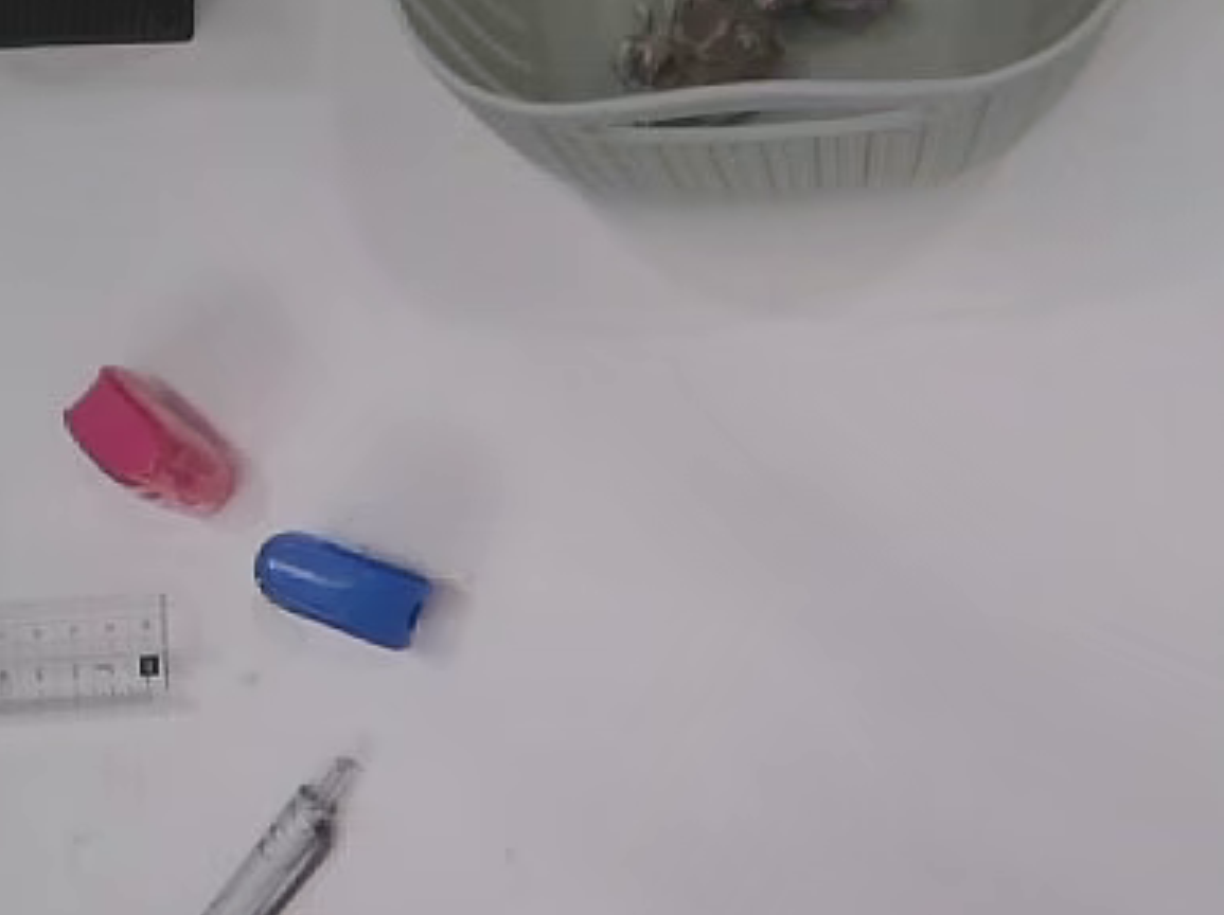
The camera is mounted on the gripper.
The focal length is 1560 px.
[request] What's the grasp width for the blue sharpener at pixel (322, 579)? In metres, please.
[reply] 0.019 m
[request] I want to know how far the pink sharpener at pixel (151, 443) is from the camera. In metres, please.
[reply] 0.377 m
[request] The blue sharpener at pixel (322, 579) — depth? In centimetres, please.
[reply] 36.9 cm
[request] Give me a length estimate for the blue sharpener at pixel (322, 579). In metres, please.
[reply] 0.040 m
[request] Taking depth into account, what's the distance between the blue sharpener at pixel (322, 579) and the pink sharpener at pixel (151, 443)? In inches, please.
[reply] 2.2 in
